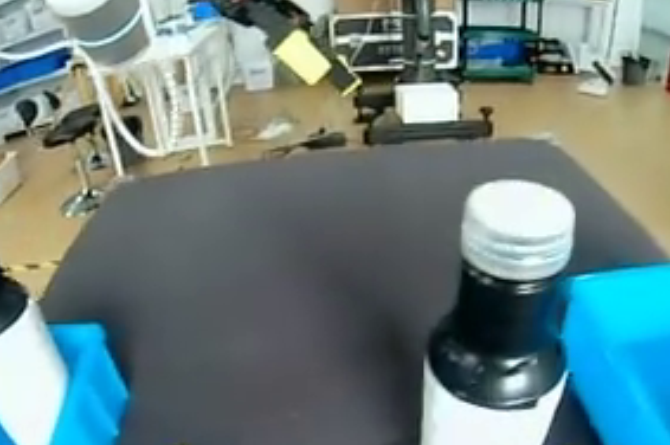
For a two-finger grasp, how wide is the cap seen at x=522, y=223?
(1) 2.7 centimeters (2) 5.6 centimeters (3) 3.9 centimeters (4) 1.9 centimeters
(3)
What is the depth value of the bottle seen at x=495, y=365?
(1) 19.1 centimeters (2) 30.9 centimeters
(1)
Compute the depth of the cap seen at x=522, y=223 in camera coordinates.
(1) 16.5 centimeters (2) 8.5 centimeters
(1)
